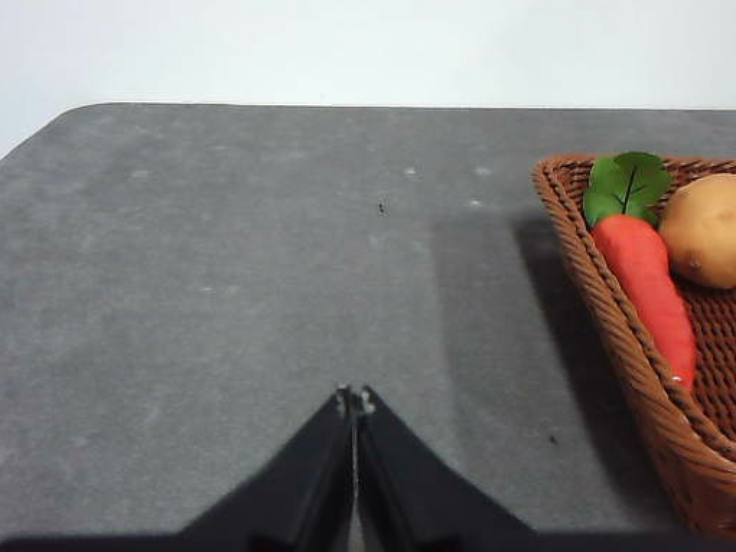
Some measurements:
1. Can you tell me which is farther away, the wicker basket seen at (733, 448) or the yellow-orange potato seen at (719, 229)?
The yellow-orange potato.
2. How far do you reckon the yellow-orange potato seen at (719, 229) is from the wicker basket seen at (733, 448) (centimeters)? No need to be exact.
19 cm.
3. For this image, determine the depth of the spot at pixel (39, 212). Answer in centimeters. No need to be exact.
49 cm.
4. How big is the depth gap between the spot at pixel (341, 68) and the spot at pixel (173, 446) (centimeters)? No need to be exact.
42 cm.
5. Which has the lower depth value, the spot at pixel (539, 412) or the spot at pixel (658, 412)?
The spot at pixel (658, 412).
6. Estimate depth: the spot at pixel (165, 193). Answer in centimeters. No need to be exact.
52 cm.
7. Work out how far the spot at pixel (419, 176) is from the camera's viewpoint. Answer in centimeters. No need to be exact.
57 cm.
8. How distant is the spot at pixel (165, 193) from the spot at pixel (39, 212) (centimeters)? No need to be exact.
9 cm.
